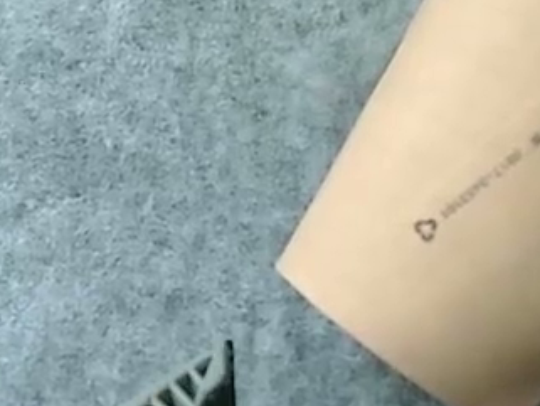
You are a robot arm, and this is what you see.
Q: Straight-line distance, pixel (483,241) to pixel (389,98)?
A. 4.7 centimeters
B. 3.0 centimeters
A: B
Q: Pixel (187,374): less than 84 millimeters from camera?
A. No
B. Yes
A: A
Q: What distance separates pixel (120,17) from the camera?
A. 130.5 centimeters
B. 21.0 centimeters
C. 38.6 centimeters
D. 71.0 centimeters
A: B
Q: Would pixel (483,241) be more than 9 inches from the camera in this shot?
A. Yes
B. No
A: B
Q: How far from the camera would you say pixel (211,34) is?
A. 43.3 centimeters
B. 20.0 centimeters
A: B
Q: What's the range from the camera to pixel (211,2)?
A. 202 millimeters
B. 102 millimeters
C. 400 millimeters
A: A
